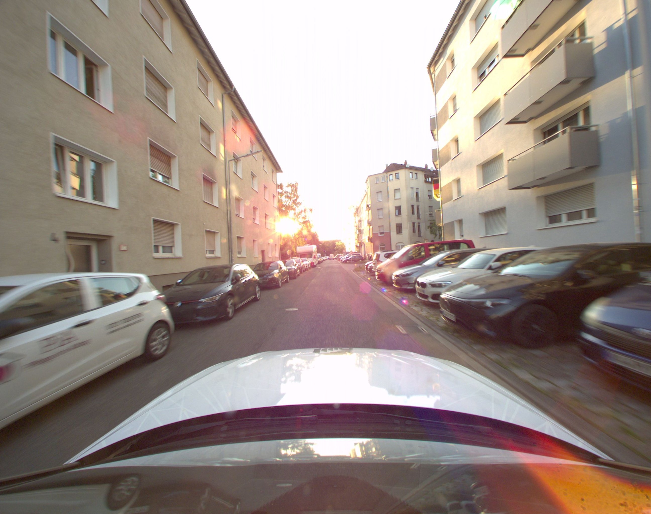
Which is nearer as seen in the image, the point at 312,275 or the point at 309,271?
the point at 312,275

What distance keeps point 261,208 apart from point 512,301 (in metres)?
23.8

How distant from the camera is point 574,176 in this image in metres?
8.66

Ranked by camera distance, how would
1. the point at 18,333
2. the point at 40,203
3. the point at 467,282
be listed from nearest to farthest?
the point at 18,333 → the point at 467,282 → the point at 40,203

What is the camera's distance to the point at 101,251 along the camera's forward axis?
25.2 ft

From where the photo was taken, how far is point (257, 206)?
23.1m

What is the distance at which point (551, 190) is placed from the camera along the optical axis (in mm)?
9572

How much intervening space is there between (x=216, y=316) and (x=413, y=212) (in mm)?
51936

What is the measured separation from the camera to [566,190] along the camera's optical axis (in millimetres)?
9314

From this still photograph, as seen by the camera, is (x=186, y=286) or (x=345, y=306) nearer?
(x=186, y=286)

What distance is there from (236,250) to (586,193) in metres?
18.4

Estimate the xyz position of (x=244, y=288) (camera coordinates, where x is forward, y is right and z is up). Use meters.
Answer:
(7.48, -2.63, -0.99)

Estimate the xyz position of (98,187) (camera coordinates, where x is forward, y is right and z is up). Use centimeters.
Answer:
(808, -768, 223)

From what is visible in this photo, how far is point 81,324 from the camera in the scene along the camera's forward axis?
2.73 metres

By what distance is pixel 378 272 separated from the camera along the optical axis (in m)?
11.9

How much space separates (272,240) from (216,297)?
917 inches

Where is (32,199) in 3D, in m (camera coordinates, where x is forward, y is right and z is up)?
(5.68, -6.95, 1.30)

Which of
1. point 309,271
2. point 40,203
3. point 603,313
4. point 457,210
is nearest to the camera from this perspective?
point 603,313

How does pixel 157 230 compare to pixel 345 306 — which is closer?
pixel 345 306

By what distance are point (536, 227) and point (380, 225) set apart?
1577 inches

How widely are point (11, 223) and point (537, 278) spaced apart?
10.5 metres

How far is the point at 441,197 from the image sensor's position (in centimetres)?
1882

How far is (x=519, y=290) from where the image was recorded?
382 centimetres
